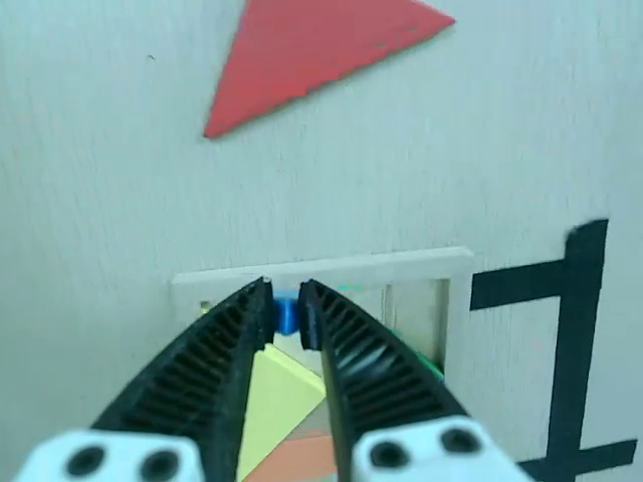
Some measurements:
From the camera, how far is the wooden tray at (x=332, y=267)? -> Estimated at 188 millimeters.
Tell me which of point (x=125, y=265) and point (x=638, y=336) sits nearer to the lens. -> I'd say point (x=125, y=265).
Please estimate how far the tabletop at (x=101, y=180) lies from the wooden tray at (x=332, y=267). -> Straight line: 94 millimeters.
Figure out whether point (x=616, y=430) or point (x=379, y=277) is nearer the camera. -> Going with point (x=379, y=277).
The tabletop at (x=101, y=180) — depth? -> Its depth is about 168 millimeters.
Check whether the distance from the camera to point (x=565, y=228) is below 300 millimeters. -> Yes
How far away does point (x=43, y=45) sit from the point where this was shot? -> Depth: 152 millimeters.
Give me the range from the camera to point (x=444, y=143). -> The camera is 183 millimeters from point (x=444, y=143).
